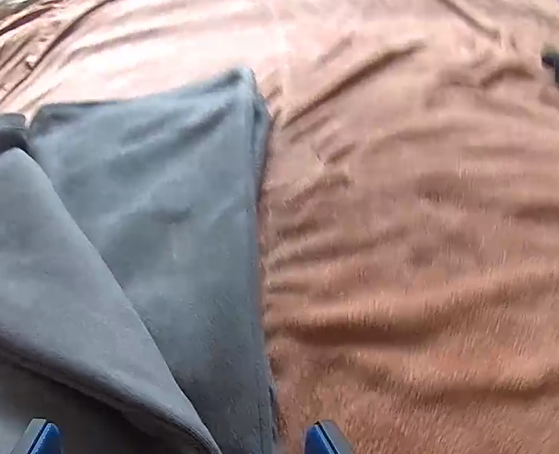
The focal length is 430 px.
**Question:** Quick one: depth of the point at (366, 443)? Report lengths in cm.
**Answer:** 17.5 cm

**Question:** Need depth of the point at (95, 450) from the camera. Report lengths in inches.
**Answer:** 6.1 in

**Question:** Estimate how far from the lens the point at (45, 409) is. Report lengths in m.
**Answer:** 0.161 m

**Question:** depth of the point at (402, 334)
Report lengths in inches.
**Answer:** 8.2 in

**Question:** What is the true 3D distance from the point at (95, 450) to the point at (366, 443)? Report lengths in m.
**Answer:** 0.119 m

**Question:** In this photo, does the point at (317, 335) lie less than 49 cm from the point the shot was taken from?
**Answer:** yep

